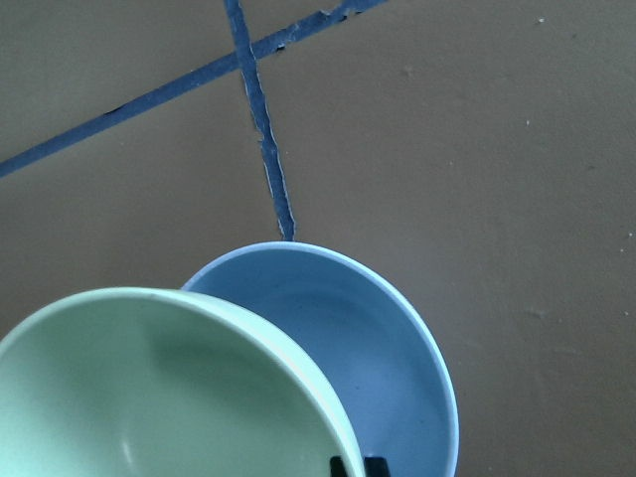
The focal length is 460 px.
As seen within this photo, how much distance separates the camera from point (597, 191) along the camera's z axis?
19.6 centimetres

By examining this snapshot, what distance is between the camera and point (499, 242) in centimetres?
21.1

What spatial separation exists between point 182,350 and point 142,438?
0.047 meters

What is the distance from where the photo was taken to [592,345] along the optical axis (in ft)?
0.654

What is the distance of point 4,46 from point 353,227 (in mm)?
285

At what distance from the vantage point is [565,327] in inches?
7.98

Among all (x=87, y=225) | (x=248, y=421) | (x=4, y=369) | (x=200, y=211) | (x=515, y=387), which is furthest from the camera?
(x=87, y=225)

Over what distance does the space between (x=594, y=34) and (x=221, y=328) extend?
7.73 inches

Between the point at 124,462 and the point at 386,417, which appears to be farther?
the point at 386,417

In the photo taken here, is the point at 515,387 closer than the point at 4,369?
No

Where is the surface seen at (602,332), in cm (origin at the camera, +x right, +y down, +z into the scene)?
(12.2, 4.1, 19.8)

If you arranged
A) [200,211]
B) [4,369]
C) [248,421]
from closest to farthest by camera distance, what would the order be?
1. [4,369]
2. [248,421]
3. [200,211]

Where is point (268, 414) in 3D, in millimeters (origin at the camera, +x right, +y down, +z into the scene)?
(-20, 71, 183)

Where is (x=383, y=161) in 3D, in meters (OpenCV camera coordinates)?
(0.032, -0.038, 0.229)

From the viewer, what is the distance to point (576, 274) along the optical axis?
0.658 feet

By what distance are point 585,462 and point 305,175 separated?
0.187 meters

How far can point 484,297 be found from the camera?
0.214m

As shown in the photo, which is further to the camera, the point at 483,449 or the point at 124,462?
the point at 483,449

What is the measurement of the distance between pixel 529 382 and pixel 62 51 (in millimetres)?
338

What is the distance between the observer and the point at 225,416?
0.190 metres

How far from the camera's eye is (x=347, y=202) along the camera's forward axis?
0.774 ft

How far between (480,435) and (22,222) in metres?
0.320

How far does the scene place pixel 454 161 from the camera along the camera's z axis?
0.711 ft
